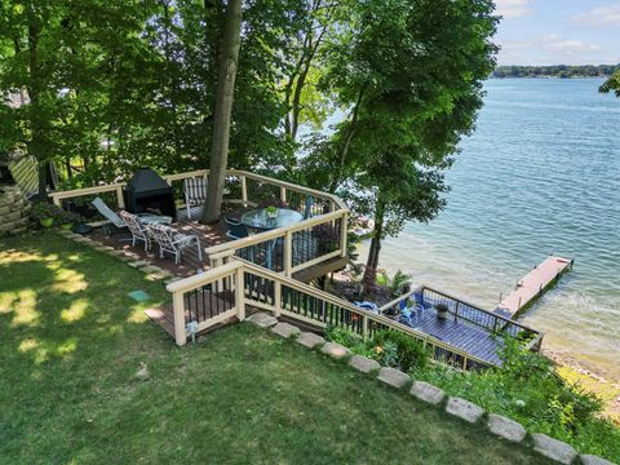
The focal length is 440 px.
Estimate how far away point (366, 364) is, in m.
4.949
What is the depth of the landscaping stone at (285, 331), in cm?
560.2
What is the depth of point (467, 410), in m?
4.266
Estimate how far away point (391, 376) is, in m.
4.725
